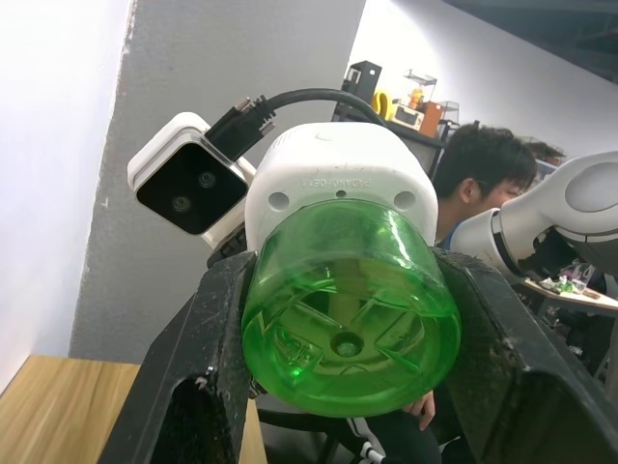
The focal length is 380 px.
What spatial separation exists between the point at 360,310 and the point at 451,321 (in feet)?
0.055

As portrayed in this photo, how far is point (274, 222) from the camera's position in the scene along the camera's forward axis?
0.099m

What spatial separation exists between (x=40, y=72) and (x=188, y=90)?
0.279 metres

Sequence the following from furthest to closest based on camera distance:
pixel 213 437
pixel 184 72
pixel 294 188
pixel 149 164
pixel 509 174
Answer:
pixel 509 174, pixel 184 72, pixel 149 164, pixel 294 188, pixel 213 437

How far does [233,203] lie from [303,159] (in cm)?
9.7

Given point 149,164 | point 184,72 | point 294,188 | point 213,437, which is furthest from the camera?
point 184,72

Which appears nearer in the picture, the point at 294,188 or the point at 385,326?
the point at 385,326

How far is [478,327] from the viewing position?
0.068 metres

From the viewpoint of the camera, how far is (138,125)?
1.917 ft

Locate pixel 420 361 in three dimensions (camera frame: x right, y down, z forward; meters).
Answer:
(0.022, 0.027, 0.076)

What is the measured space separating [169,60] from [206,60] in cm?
5.3

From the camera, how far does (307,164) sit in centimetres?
9.5

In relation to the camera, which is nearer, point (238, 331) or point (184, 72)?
point (238, 331)

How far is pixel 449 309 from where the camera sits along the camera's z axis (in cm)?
7.0

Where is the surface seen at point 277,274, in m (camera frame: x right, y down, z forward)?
(-0.006, 0.009, 0.072)

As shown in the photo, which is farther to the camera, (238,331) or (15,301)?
(15,301)

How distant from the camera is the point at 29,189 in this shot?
1.145 ft

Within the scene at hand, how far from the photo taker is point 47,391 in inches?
16.41

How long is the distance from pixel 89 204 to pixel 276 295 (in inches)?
23.75

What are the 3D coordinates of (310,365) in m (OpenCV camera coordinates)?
(0.000, 0.029, 0.080)

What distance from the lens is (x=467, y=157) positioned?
33.19 inches

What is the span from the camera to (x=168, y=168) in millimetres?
169

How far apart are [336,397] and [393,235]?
3.6 centimetres
